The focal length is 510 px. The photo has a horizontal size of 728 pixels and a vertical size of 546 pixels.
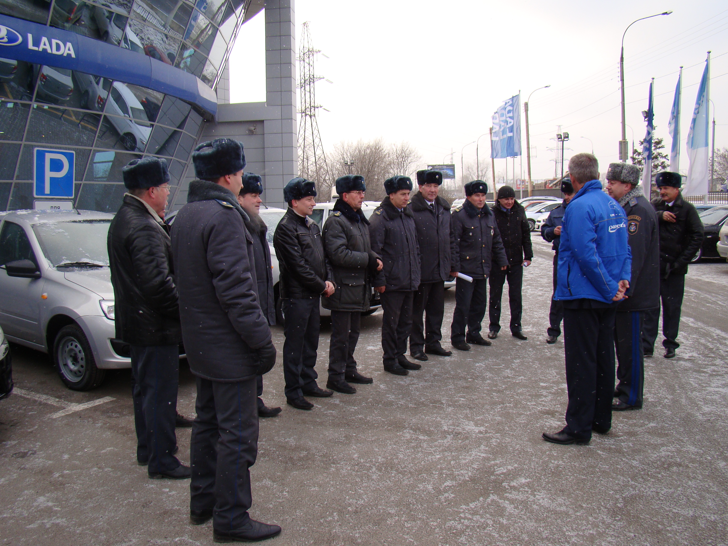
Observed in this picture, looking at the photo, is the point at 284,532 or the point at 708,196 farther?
the point at 708,196

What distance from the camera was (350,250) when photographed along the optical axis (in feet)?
16.3

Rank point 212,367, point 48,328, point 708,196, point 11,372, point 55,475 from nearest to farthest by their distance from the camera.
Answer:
1. point 212,367
2. point 55,475
3. point 11,372
4. point 48,328
5. point 708,196

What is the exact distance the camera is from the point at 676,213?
6180mm

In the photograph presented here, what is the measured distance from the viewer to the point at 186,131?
793 inches

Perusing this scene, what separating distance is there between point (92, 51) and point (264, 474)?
50.2ft

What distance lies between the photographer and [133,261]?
3375mm

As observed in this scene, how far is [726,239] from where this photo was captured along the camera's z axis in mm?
12266

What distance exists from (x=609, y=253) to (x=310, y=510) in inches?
106

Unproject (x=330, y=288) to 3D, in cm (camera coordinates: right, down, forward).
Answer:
(-31, 15, 474)

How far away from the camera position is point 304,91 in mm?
46812

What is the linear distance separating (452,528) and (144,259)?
8.09 ft

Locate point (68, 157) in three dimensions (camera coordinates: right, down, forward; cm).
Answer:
(-544, -212, 947)

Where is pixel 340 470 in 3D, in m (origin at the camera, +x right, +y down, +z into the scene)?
(-0.15, 1.31, 3.41)

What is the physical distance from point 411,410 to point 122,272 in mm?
2595

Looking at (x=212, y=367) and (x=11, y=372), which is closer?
(x=212, y=367)

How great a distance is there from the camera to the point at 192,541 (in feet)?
8.77

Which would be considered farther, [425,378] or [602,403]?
[425,378]

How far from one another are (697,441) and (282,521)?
3.07 metres

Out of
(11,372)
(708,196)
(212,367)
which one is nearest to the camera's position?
(212,367)

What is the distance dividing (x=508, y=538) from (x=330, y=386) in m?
2.63

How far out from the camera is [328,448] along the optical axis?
3742mm

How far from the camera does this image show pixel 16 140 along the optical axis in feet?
48.8
